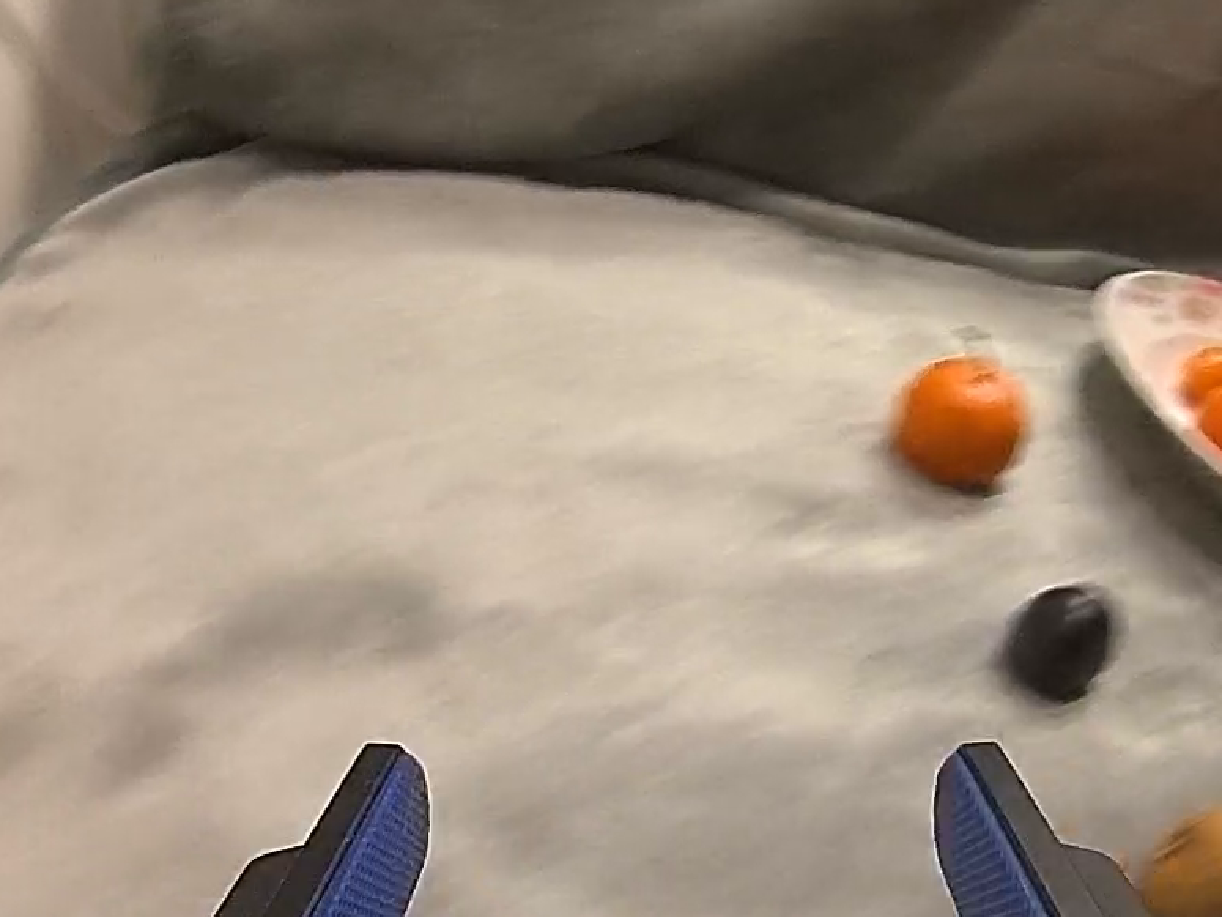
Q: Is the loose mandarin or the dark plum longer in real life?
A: The loose mandarin.
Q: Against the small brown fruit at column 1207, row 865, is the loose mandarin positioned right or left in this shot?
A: Left.
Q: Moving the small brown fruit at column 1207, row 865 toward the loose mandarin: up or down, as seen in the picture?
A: Up.
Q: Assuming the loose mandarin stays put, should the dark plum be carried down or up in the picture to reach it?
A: Up.
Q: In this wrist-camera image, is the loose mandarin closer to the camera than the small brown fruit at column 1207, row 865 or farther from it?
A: Farther.
